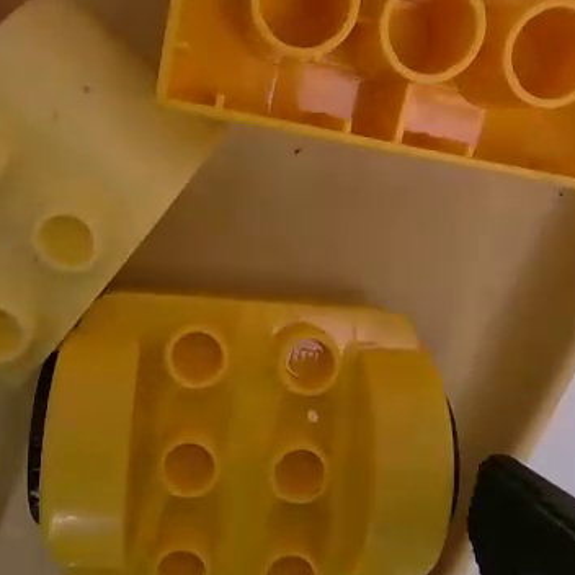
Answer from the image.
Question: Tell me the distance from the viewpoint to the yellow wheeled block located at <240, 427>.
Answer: 3.6 inches

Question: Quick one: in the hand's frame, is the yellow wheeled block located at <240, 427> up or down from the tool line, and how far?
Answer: up by 0.5 inches

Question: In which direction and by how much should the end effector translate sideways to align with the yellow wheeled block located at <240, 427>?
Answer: right by 0.1 inches

